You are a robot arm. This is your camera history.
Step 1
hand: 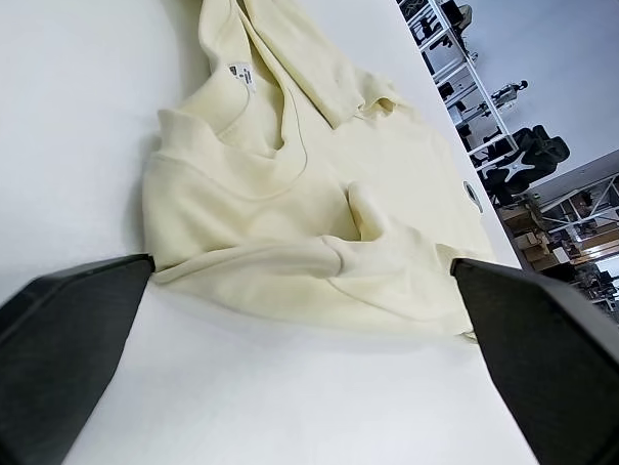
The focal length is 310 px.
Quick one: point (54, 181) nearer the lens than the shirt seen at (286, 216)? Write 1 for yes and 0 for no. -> 1
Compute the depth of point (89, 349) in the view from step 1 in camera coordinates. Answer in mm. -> 64 mm
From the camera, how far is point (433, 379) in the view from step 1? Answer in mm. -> 185 mm
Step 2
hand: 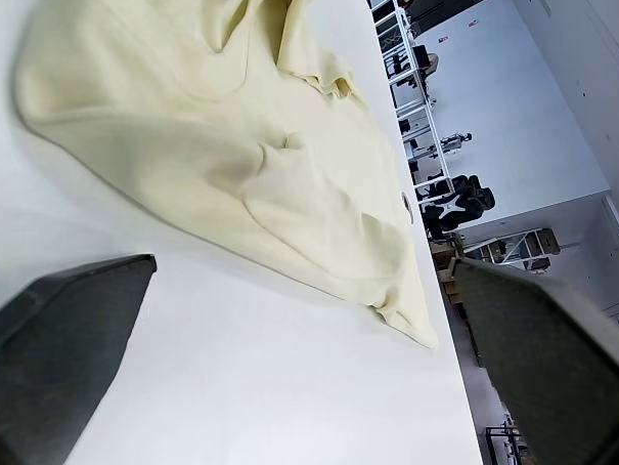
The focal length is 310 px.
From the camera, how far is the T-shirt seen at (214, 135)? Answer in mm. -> 103 mm
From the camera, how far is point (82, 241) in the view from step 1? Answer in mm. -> 93 mm
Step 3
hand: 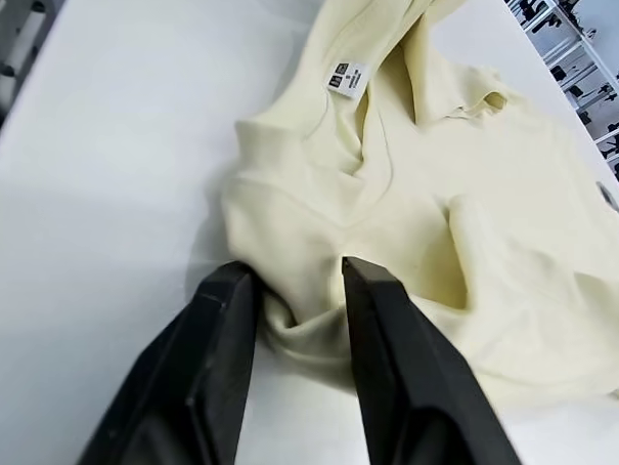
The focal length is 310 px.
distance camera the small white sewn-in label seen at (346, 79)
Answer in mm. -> 157 mm
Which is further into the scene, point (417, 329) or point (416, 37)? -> Point (416, 37)
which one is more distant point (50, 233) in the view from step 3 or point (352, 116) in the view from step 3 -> Point (352, 116) in the view from step 3
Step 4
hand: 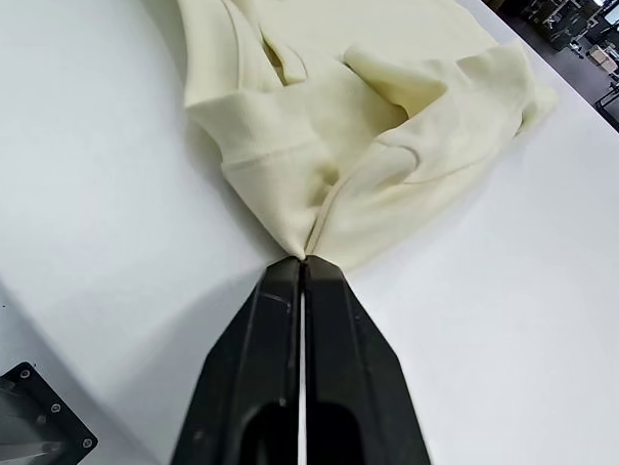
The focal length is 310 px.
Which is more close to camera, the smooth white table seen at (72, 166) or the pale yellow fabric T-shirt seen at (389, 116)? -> The smooth white table
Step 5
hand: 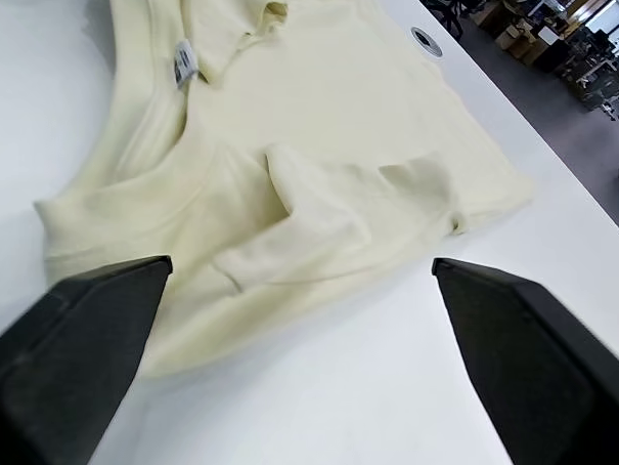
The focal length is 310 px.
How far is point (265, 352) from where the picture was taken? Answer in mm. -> 137 mm
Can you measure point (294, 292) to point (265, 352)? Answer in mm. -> 30 mm
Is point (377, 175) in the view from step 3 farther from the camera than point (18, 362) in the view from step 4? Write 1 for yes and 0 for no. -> 1
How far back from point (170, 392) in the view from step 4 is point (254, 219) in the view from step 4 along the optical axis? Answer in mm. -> 30 mm
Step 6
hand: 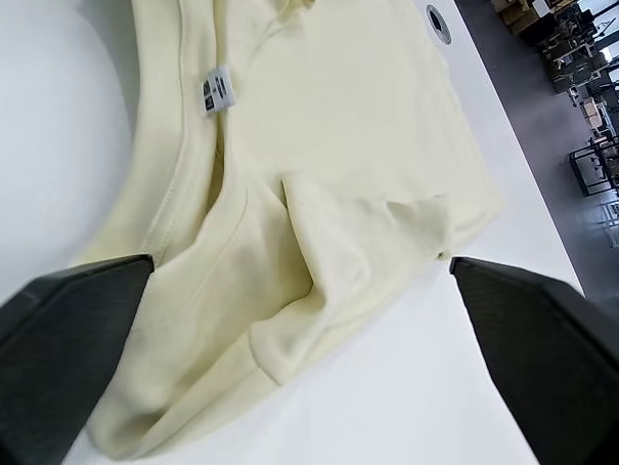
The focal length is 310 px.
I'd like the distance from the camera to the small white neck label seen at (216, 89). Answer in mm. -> 132 mm
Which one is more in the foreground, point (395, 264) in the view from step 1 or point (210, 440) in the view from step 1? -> Point (210, 440) in the view from step 1
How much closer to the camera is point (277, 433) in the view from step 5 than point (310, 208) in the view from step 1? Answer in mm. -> 38 mm
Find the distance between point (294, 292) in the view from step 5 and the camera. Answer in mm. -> 148 mm
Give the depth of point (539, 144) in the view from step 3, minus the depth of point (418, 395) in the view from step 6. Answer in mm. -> 91 mm
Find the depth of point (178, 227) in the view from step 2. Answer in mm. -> 116 mm
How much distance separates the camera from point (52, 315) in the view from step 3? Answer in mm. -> 73 mm
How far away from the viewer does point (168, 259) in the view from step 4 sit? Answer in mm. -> 87 mm
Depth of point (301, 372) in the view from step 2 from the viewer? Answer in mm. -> 150 mm
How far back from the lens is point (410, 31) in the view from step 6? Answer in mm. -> 363 mm
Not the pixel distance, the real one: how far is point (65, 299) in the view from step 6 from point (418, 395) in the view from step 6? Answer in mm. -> 216 mm
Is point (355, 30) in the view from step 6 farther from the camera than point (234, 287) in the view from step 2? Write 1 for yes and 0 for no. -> 1
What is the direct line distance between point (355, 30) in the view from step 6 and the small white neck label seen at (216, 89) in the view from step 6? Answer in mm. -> 209 mm
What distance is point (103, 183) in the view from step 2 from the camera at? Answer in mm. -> 98 mm
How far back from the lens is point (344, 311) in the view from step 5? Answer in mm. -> 167 mm
